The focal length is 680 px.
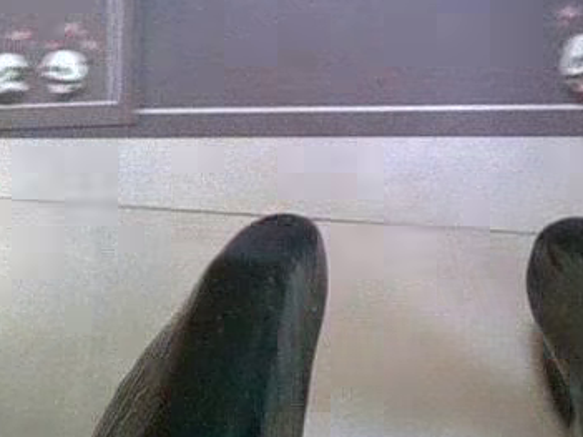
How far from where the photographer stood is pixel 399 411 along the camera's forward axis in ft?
2.08

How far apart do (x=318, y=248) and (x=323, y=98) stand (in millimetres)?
573

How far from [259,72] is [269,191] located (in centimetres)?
11.8

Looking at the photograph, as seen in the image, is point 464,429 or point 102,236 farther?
point 102,236

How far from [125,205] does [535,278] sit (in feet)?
2.08

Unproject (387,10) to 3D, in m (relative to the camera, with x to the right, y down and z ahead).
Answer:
(0.093, -0.201, 0.640)

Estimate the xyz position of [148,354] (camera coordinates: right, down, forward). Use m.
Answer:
(-0.014, 0.014, 0.070)

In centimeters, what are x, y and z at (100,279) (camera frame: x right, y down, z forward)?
(-18.8, 6.1, 70.8)

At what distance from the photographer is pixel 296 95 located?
66.0 centimetres

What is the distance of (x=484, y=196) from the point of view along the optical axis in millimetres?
618

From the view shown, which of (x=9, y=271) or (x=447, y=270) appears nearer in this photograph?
(x=447, y=270)

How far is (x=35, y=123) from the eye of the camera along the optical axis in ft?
2.37

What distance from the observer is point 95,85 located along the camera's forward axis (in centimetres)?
70.6

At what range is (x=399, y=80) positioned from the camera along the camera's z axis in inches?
25.07

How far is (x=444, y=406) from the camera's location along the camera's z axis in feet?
2.05

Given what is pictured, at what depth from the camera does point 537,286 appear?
0.325ft

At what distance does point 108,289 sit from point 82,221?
0.243ft

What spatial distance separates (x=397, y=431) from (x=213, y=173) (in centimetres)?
30.5

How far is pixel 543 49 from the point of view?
0.60m

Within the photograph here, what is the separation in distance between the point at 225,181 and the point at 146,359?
0.61m
